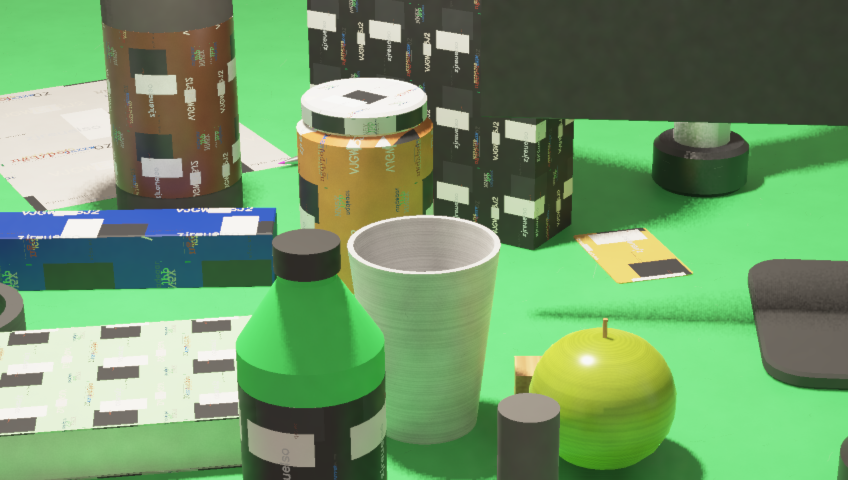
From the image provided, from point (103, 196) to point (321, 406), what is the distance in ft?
1.830

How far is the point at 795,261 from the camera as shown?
108.3 centimetres

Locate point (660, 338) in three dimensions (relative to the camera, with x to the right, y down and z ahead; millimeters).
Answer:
(143, 60, 1000)

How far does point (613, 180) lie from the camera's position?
1256 mm

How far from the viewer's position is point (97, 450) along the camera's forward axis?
848 mm

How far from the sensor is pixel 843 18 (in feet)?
3.070

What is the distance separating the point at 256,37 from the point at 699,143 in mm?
578

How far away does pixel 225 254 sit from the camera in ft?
3.500

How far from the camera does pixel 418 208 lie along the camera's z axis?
3.426 feet

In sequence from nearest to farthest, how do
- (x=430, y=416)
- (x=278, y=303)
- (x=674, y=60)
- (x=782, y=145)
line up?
(x=278, y=303) < (x=430, y=416) < (x=674, y=60) < (x=782, y=145)

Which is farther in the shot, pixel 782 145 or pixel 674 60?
pixel 782 145

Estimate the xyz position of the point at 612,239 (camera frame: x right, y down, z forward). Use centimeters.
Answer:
(13.1, 0.0, 114.4)

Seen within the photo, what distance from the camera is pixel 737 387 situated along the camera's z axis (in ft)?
3.085

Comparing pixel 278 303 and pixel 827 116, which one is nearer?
pixel 278 303

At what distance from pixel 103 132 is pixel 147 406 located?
552 mm

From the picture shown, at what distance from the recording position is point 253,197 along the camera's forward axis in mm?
1228

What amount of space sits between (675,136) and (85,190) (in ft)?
1.459
